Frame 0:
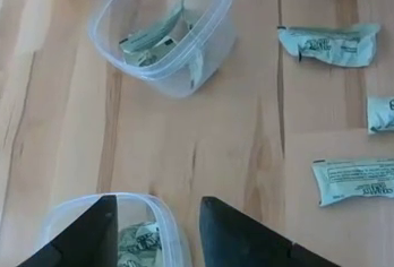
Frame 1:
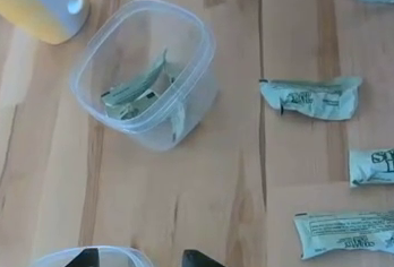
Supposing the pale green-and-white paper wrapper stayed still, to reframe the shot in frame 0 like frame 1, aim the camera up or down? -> Up
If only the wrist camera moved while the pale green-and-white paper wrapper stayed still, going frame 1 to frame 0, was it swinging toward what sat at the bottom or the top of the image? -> The bottom
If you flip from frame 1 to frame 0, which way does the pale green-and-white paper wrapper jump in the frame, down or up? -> Up
